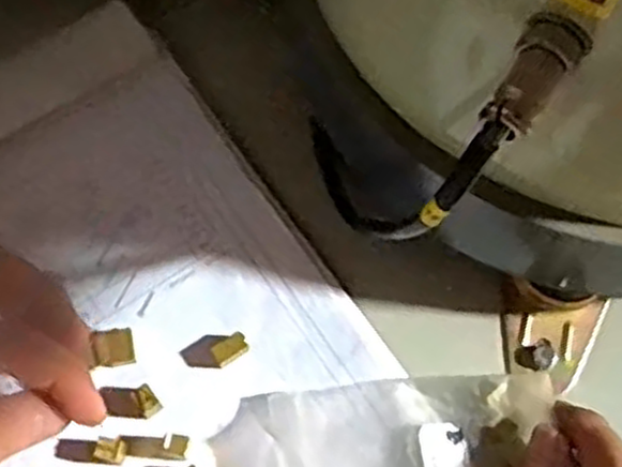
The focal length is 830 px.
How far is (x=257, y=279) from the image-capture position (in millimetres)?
365

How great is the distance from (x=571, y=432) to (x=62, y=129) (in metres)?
0.258

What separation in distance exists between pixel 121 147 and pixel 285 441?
15.5 cm

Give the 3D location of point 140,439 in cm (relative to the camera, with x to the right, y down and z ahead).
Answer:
(-7.0, 8.4, 33.7)

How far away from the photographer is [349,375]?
345mm

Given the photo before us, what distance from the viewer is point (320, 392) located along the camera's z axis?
343 millimetres

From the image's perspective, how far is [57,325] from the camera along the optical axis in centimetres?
30.9

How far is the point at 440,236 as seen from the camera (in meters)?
0.371

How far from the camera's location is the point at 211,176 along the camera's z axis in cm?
38.3

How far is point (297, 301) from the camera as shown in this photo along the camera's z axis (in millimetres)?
360

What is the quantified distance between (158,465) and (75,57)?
0.197 meters

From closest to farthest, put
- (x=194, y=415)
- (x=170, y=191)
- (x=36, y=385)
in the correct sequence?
1. (x=36, y=385)
2. (x=194, y=415)
3. (x=170, y=191)

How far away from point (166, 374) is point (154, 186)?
8.7 centimetres

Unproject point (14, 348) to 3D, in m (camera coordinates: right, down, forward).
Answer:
(-0.107, 0.042, 0.297)

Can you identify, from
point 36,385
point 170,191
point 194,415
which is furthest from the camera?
point 170,191

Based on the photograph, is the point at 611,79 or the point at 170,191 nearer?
the point at 611,79

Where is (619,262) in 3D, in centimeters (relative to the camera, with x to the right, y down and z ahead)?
(13.1, 1.2, 35.3)

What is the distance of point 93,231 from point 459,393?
17.4cm

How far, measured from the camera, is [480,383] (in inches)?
13.45

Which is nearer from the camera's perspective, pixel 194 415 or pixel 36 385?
pixel 36 385

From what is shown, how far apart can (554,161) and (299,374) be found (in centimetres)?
13.5

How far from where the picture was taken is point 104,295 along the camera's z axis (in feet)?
1.178
